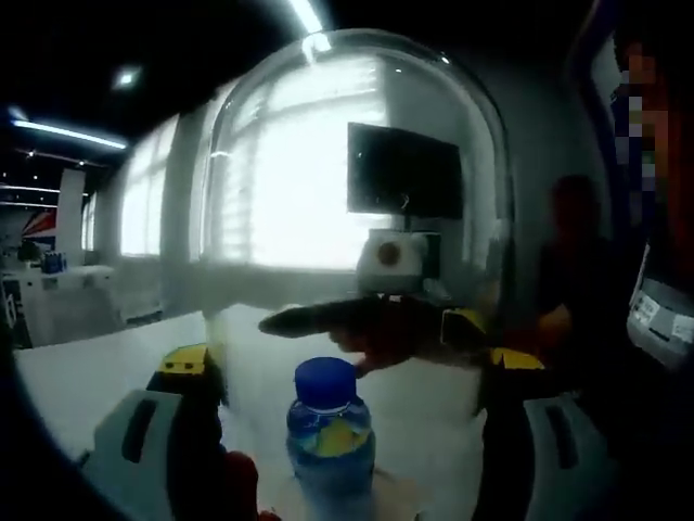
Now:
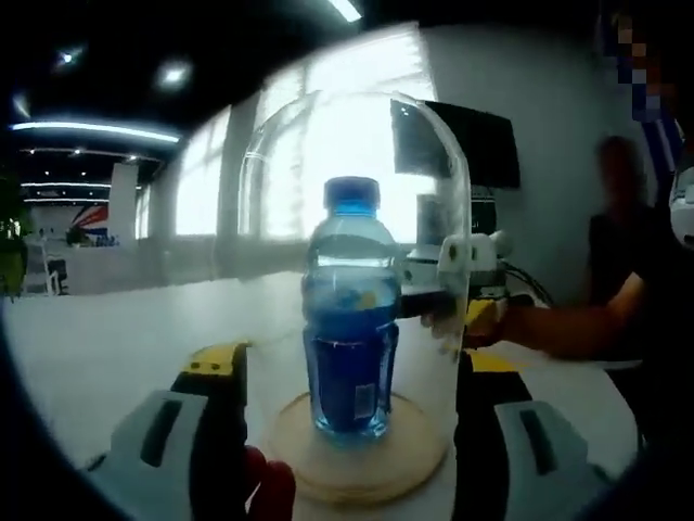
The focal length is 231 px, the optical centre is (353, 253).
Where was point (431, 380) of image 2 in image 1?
[390, 445]
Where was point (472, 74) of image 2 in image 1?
[428, 96]
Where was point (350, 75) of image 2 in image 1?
[302, 90]
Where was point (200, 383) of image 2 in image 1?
on the gripper
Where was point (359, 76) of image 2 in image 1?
[311, 92]
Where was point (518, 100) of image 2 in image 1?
[474, 126]
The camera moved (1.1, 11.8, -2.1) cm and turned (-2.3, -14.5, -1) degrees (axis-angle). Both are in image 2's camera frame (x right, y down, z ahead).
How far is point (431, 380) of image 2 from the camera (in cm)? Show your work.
In image 1: (390, 445)
Lens distortion: too large to triangulate
Depth by eye: about 28.2 cm
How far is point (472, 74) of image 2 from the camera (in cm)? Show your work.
In image 1: (428, 96)
Lens distortion: too large to triangulate
Depth by eye: about 103.5 cm
